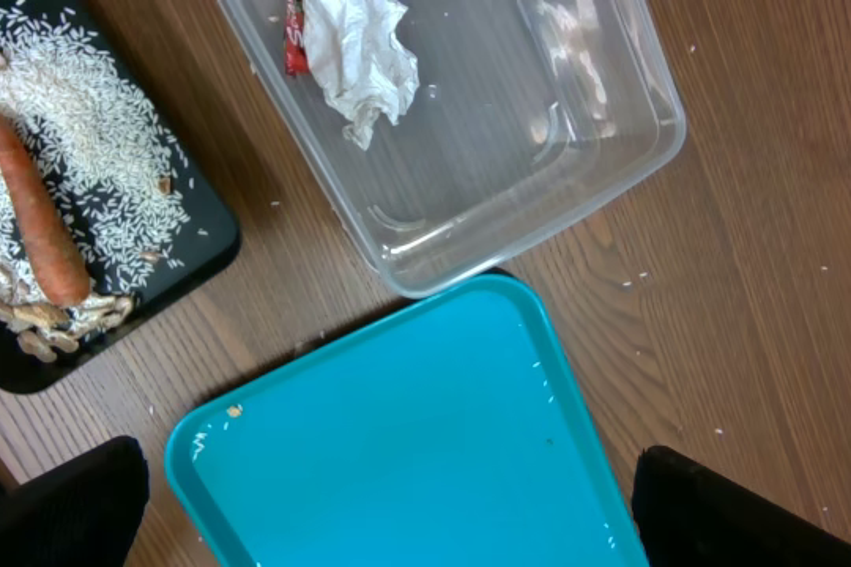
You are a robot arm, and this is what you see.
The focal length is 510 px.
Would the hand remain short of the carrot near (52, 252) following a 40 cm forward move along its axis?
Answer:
No
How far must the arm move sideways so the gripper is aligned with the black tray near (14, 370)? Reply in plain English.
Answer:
25.1 cm to the left, roughly.
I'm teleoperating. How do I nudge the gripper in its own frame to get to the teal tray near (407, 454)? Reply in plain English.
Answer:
Shift 1.1 cm to the right, 22.3 cm down and 23.0 cm forward.
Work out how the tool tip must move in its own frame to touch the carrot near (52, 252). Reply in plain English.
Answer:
The fingertips will meet the carrot near (52, 252) after a gripper-frame move of 20.9 cm to the left, 4.7 cm down and 21.7 cm forward.
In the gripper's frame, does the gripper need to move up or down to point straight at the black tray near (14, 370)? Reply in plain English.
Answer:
You'd move down.
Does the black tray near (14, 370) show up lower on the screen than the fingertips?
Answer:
No.
